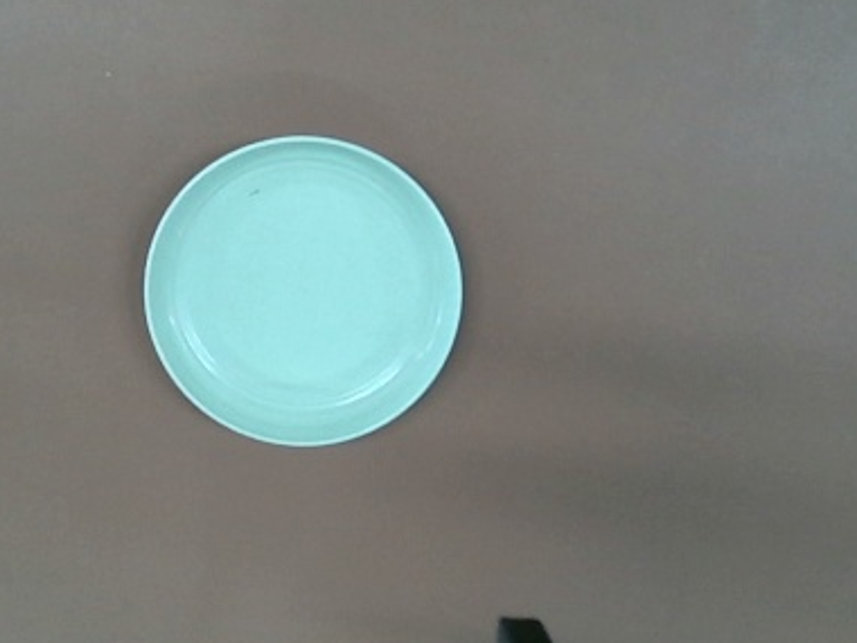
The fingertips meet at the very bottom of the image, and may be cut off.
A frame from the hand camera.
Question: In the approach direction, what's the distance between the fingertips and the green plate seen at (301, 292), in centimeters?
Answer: 40.9

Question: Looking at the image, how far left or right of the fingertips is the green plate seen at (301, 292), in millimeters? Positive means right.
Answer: 12

